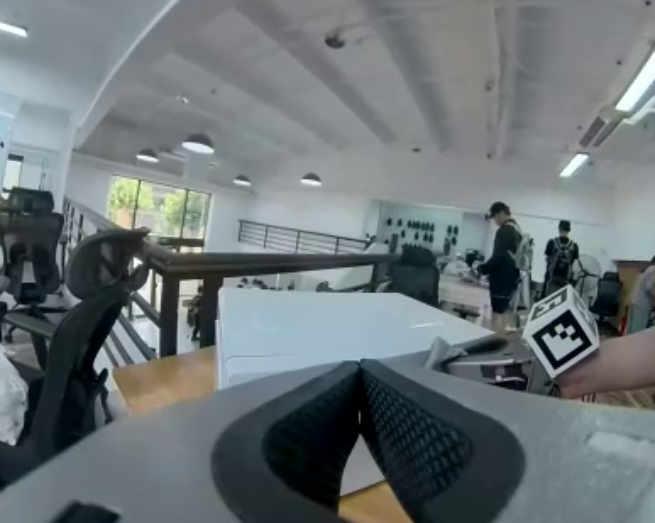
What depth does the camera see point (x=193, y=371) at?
That's 0.62 metres.
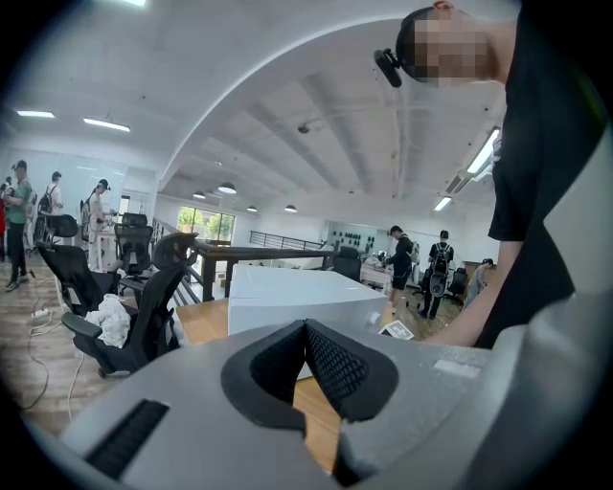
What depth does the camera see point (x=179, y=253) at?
That's 0.54 metres.
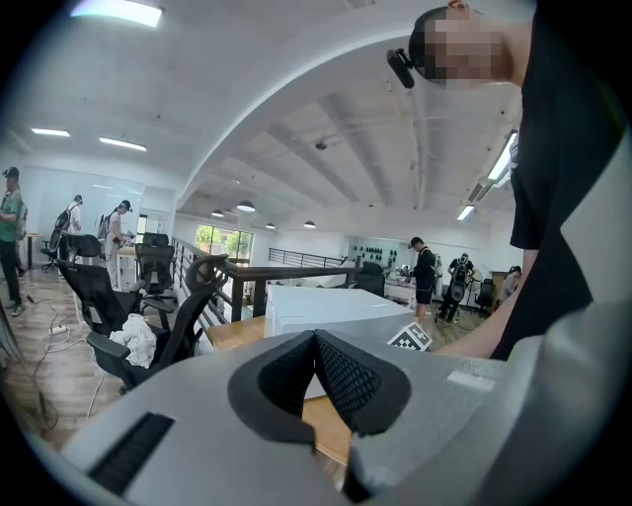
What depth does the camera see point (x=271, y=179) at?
That's 4.46 metres.
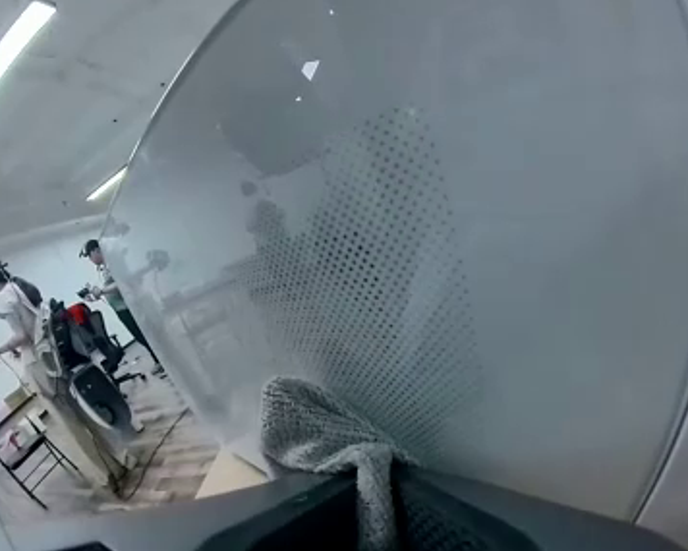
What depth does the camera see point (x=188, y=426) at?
That's 1.88 metres.
